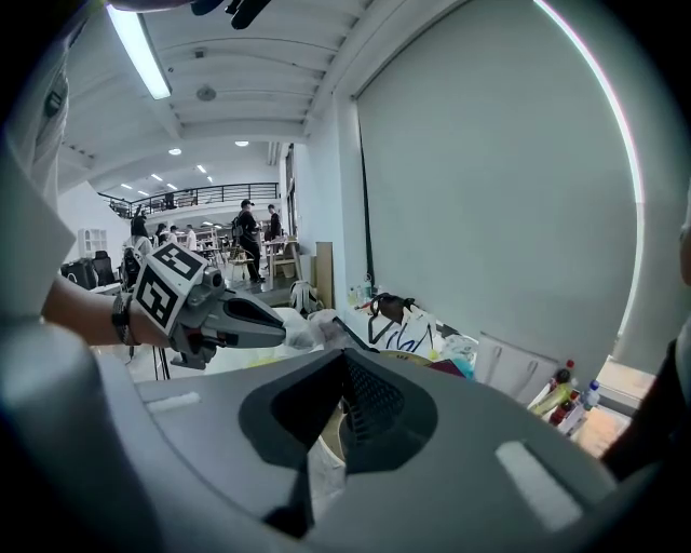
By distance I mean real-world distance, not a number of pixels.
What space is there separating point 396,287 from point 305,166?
2.51 metres

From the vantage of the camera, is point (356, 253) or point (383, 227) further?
point (356, 253)

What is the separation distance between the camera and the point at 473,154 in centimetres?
58.3

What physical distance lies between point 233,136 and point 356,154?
6.412 ft

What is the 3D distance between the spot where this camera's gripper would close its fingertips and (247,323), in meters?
0.14

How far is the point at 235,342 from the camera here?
16.8cm

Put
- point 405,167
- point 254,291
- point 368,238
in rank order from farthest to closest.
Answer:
1. point 254,291
2. point 368,238
3. point 405,167

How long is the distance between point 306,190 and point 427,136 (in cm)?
219.2

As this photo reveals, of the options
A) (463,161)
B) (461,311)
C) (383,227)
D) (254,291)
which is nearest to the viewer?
(463,161)

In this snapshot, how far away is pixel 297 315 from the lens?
4.142 ft

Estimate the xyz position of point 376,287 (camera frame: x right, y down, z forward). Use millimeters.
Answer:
(304, 161, 1584)

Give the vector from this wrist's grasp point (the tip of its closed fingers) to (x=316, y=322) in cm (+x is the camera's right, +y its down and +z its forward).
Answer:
(-28.3, 46.6, 150.0)

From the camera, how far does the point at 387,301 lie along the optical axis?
4.348ft

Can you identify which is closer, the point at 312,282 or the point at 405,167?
the point at 405,167

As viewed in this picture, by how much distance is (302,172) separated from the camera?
2.64 metres

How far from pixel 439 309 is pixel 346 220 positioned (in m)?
1.10

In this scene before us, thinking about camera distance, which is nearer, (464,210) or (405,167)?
(464,210)

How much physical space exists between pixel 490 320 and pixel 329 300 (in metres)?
1.69

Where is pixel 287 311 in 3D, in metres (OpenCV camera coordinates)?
(-0.474, 0.330, 1.281)

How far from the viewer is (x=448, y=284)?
866 mm

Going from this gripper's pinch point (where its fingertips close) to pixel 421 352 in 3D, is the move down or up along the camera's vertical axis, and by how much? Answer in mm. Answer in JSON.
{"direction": "down", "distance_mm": 426}

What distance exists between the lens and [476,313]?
711mm

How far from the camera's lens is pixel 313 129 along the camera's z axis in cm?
189.6

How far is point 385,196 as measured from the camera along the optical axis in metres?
1.26

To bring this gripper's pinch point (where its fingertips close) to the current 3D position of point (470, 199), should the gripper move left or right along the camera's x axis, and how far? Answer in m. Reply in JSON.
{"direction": "right", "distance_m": 0.638}

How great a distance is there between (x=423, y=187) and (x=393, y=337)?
39.87 inches

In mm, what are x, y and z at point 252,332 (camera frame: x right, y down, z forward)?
(-112, 73, 174)
